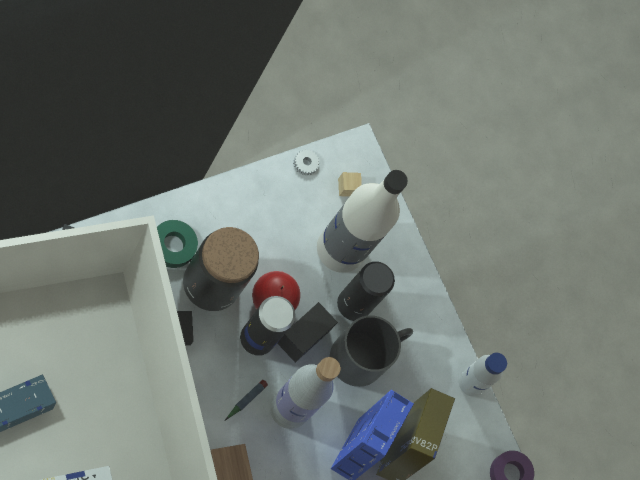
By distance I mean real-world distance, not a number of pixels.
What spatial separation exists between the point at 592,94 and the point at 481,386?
1.519 metres

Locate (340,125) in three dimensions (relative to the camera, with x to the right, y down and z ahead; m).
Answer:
(0.043, -0.239, 4.115)

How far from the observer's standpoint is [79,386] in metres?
2.817

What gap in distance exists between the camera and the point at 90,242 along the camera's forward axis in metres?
2.708

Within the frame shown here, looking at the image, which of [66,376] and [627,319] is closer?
[66,376]

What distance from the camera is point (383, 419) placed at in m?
2.734

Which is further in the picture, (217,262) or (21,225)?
(21,225)

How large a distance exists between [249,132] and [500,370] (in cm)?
132.5

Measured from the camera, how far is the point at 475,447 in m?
2.942

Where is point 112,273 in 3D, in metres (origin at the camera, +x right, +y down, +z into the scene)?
(-0.304, 0.049, 2.882)

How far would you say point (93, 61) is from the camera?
9.960 feet

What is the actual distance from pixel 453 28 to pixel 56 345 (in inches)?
66.58

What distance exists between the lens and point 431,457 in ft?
8.972

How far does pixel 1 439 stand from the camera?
2.765 meters

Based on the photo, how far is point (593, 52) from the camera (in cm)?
432.8

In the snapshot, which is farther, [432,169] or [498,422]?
[432,169]

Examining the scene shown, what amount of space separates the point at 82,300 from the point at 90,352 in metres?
0.079
